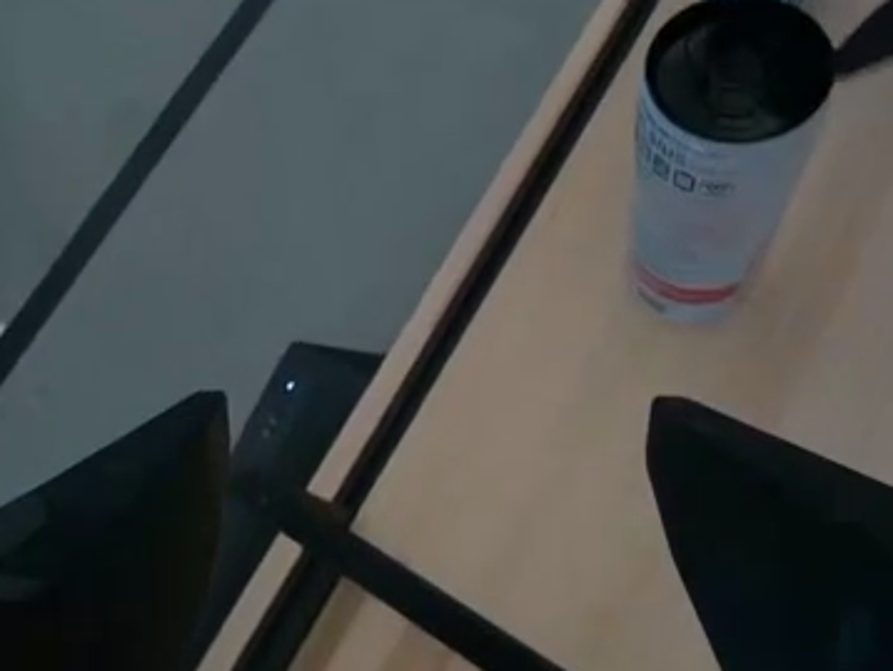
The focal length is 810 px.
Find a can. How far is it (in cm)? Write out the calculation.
Pixel: (739, 78)
Edges: (637, 134), (797, 180)
Apparent span = √((797 - 637)² + (180 - 134)²) = 166 px
Real span ≈ 5.3 cm
Distance from the camera = focal length · real span / apparent span = 810 · 5.3 / 166 = 25.9 cm
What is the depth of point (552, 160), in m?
0.433
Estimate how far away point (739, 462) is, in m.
0.087
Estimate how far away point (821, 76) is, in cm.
23.3
